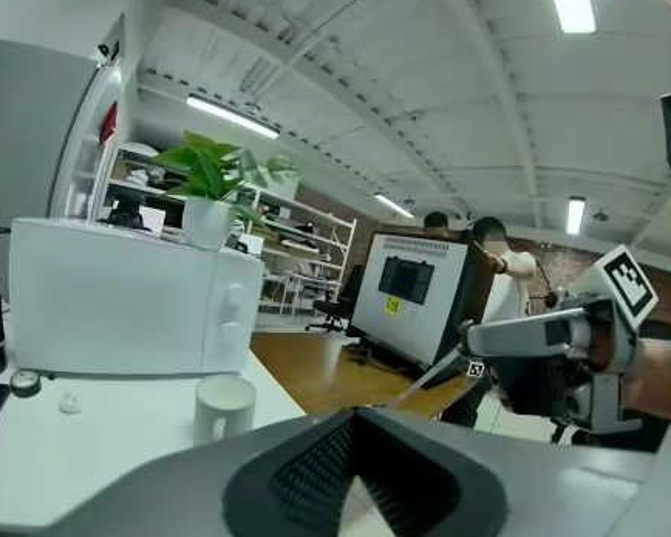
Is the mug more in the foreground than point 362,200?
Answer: yes
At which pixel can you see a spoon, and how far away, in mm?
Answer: I can't answer that: there isn't a spoon in the photo.
